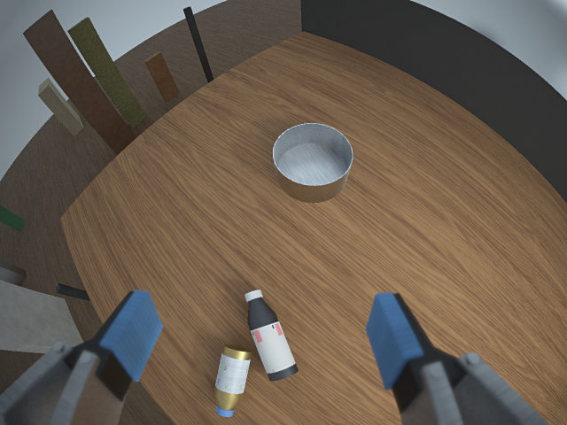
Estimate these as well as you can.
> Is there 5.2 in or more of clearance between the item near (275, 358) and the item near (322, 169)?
Yes
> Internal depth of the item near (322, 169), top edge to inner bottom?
2.6 in
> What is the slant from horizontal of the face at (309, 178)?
0°
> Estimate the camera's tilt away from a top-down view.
25°
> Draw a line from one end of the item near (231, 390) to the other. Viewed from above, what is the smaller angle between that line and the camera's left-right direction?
79°
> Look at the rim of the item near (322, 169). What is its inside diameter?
6.2 in
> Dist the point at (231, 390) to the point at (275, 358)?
3.8 in
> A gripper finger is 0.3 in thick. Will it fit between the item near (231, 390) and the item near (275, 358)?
Yes
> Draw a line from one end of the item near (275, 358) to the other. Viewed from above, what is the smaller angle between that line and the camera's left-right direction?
69°
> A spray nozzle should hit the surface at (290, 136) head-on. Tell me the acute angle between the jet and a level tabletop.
1°
